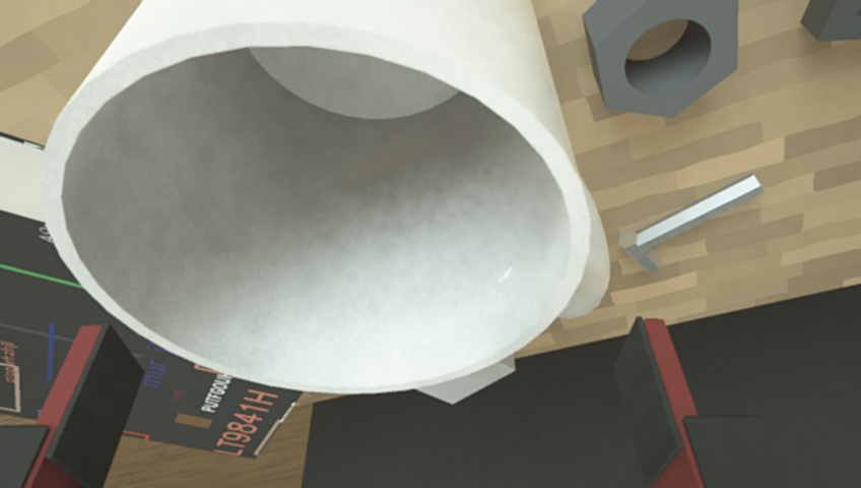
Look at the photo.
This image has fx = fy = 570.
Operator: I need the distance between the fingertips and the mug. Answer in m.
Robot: 0.064 metres
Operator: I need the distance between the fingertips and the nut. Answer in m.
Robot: 0.129 metres
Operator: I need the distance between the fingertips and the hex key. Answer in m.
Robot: 0.162 metres
